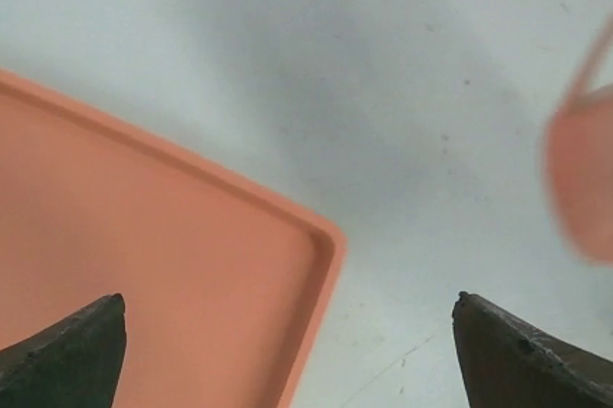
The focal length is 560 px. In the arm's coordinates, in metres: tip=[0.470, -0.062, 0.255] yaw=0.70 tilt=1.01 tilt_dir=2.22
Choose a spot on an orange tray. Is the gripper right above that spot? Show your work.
Orange tray: at (68, 208)
Where the gripper would land: (266, 312)
Offset right in the picture ≈ -0.131 m
Offset up in the picture ≈ 0.068 m
Picture right, in the arm's axes = (cos(yaw), sin(yaw)) = (cos(0.70), sin(0.70)) = (0.765, 0.644)
Picture up, in the arm's axes = (-sin(yaw), cos(yaw)) = (-0.644, 0.765)
Move = offset right · picture right + offset up · picture up = -0.131 · (0.765, 0.644) + 0.068 · (-0.644, 0.765) = (-0.144, -0.032) m
New position = tip + move = (0.470, -0.062) + (-0.144, -0.032) = (0.326, -0.094) m
Length of the move = √((-0.144)² + (-0.032)²) = 0.148 m
Lined up (within 0.02 m)? 0.148 ≥ 0.02, so no
